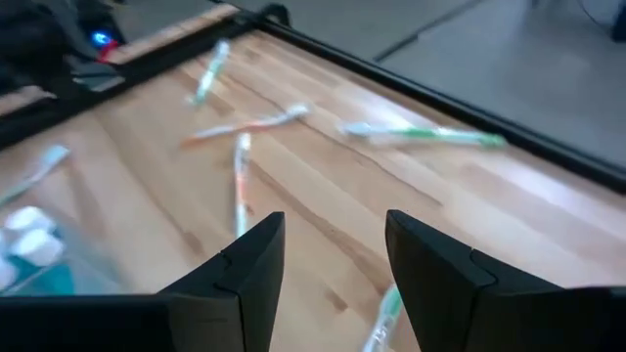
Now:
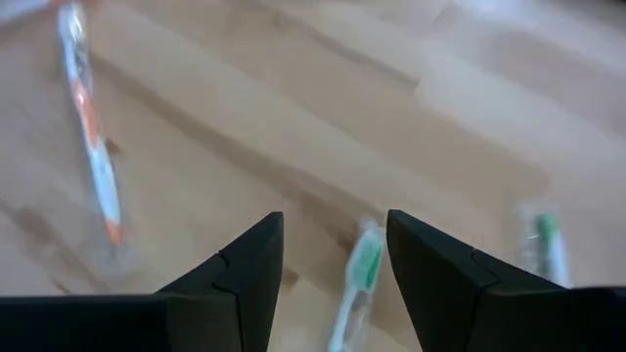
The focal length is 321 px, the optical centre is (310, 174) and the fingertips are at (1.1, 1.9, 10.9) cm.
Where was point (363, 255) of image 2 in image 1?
[392, 296]
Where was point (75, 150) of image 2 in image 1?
[228, 206]
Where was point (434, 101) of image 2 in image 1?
[453, 217]
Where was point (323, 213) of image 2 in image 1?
[369, 269]
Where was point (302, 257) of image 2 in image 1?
[352, 295]
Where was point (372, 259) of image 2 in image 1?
[397, 298]
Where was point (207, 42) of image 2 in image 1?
[316, 164]
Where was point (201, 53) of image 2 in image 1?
[312, 169]
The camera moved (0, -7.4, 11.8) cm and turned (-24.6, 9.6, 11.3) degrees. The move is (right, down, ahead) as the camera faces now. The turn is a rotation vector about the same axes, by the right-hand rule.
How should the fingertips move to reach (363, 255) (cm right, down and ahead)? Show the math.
In image 1: (392, 296)
Lens distortion: small
Corrected for the turn = (392, 296) rotated by (24.6, -9.6, -11.3) degrees = (340, 140)
Shift in y = 140 − 255 = -115 px
Pixels from centre = 140 − 174 = -34 px
Depth = (focal length × move down − pixels from centre × move ahead) / shift = (321 × (-7.4) − (-34) × 11.8) / (-115) = (-2375.4 − (-401.2)) / (-115) = -1974.2 / (-115) = 17.2 cm
Right of the camera = (x − centre x) × depth / focal length = (363 − 310) × 17.2 / 321 = 2.8 cm
Down from the camera = (y − centre y) × depth / focal length = (255 − 174) × 17.2 / 321 = 4.3 cm
From the fingertips = (right, down, depth) − fingertips = (2.8, 4.3, 17.2) − (1.1, 1.9, 10.9) = (1.7, 2.4, 6.3) cm
Between the fingers? no
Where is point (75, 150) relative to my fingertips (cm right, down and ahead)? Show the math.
In image 1: (228, 206)
Lens distortion: small
Corrected for the turn = (228, 206) rotated by (24.6, -9.6, -11.3) degrees = (157, 86)
Shift in x = 157 − 75 = 82 px
Pixels from centre = 157 − 310 = -153 px
Depth = (focal length × move right − pixels from centre × move ahead) / shift = (321 × 0 − (-153) × 11.8) / 82 = (0 − (-1805.4)) / 82 = 1805.4 / 82 = 22.0 cm
Right of the camera ≈ -16.3 cm
Down from the camera ≈ -1.7 cm
From the fingertips = (right, down, depth) − fingertips = (-16.3, -1.7, 22.0) − (1.1, 1.9, 10.9) = (-17.4, -3.6, 11.1) cm
Between the fingers? no
